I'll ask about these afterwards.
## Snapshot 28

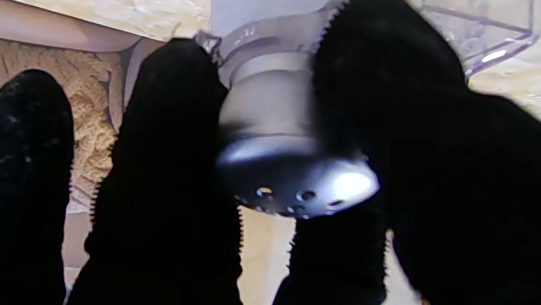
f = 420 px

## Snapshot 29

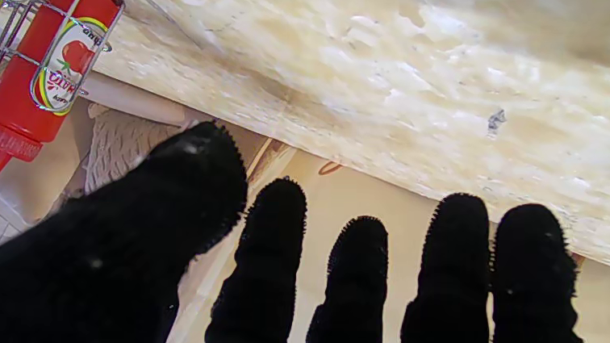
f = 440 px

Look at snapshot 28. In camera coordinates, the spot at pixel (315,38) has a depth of 10 cm.
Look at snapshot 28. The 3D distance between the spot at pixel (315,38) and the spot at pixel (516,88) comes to 44 cm.
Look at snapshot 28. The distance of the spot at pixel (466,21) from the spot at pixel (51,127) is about 12 cm.
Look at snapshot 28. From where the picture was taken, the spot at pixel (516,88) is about 47 cm away.
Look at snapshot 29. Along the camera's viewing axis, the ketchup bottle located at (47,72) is 31 cm out.
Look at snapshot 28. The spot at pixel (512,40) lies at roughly 13 cm from the camera.
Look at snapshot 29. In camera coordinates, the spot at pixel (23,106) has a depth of 31 cm.
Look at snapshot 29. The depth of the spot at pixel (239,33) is 28 cm.
